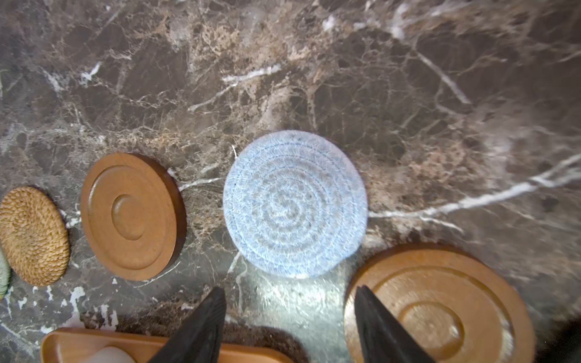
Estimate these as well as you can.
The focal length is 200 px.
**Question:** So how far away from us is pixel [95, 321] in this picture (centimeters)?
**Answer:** I'd estimate 22.4 centimeters.

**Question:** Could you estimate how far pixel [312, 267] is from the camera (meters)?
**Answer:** The depth is 0.152 meters.

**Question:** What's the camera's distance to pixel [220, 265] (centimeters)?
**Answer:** Close to 17.7 centimeters.

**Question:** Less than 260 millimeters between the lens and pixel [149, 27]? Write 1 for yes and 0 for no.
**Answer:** 1

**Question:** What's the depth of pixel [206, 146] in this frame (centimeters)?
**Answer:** The camera is 16.8 centimeters from pixel [206, 146].

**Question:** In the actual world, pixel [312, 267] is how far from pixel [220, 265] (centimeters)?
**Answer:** It's about 8.1 centimeters.

